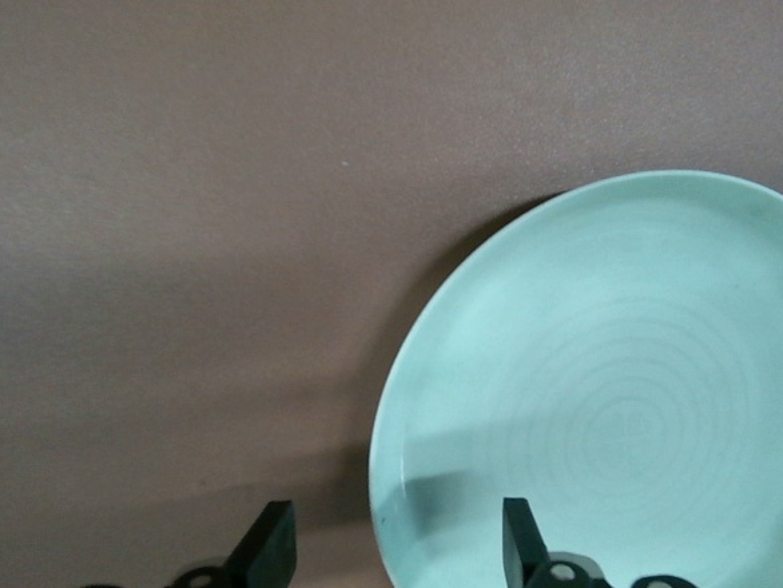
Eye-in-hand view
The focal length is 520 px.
To bring the jaws onto the green plate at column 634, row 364 vertically in the wrist view, the gripper should travel 0.048m up.
To be level with the green plate, the gripper must still advance 0.019m.
Relative to the end effector, the green plate falls on the right.
